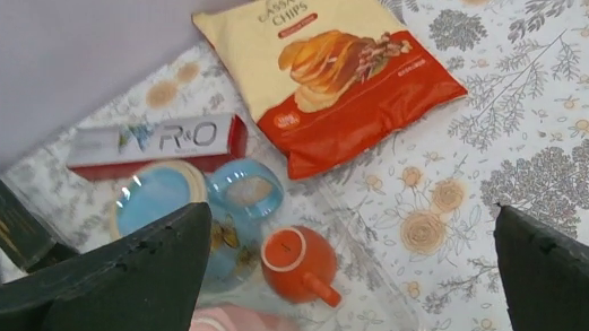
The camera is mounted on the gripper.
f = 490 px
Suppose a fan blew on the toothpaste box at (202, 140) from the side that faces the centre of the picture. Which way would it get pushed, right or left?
Left
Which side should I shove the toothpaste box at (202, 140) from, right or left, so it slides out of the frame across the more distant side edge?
Left
